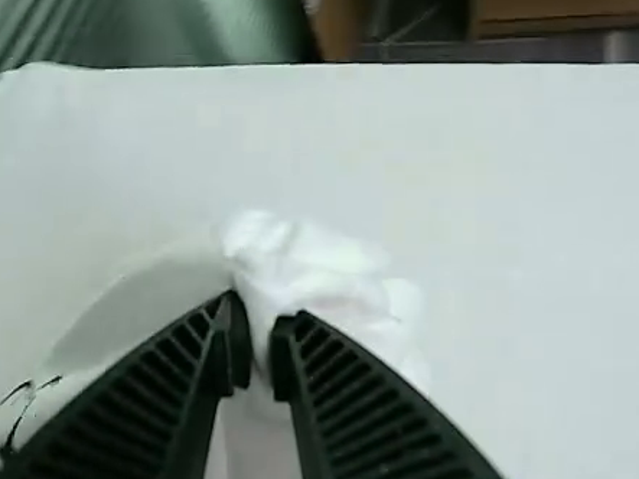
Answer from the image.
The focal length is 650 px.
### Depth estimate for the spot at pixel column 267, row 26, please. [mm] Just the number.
1143

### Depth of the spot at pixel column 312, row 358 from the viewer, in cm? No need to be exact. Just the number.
11

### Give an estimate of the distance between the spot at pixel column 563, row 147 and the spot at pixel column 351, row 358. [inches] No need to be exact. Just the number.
14

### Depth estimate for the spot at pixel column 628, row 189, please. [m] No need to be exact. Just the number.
0.40

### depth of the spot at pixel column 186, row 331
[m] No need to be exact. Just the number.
0.12

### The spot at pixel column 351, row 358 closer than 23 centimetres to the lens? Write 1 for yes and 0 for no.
1

